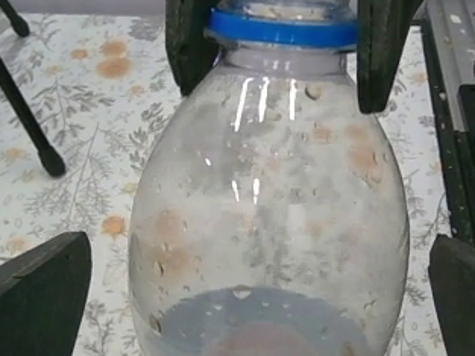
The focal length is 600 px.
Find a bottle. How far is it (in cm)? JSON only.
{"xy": [269, 224], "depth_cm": 10.7}
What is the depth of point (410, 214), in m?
0.51
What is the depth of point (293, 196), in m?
0.11
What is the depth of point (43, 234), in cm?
49.6
